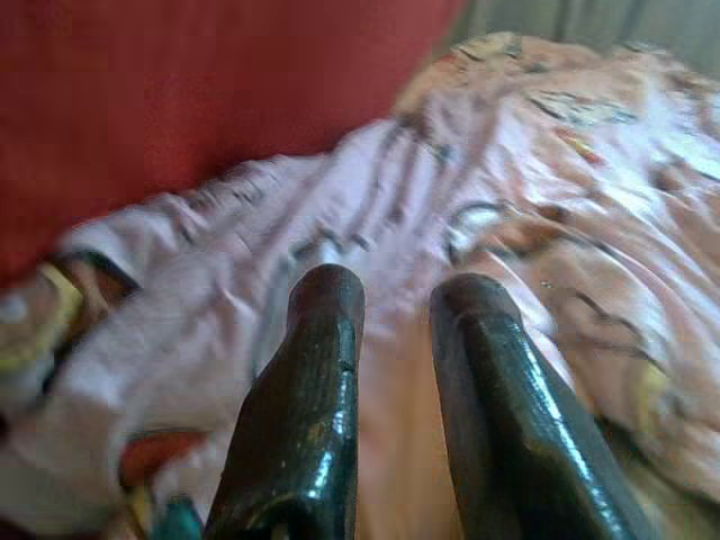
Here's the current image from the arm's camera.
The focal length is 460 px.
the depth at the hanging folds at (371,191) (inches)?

~17.4 inches

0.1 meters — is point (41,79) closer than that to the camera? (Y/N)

N

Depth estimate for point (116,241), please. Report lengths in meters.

~0.280 meters

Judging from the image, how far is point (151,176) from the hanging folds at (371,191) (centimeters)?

~20.4 centimeters

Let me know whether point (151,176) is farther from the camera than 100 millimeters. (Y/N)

Y

